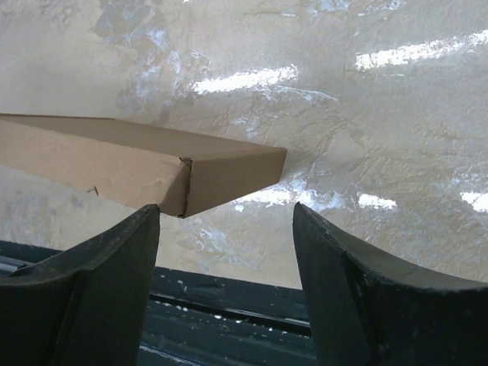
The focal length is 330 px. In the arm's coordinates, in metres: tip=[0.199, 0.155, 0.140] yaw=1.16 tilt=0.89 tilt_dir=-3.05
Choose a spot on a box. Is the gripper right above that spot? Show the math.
Box: at (134, 164)
Where the gripper would land: (312, 175)
Gap right in the image ≈ -0.049 m
Gap up in the image ≈ 0.019 m
Image right, in the arm's axes = (cos(yaw), sin(yaw)) = (cos(1.16), sin(1.16)) = (0.399, 0.917)
Image up, in the arm's axes = (-sin(yaw), cos(yaw)) = (-0.917, 0.399)
Move = gap right * image right + gap up * image up = -0.049 * (0.399, 0.917) + 0.019 * (-0.917, 0.399) = (-0.037, -0.037) m
New position = tip + move = (0.199, 0.155) + (-0.037, -0.037) = (0.162, 0.118) m
Distance to move = sqrt((-0.037)^2 + (-0.037)^2) = 0.052 m
Lined up (within 0.02 m)? 0.052 >= 0.02, so no
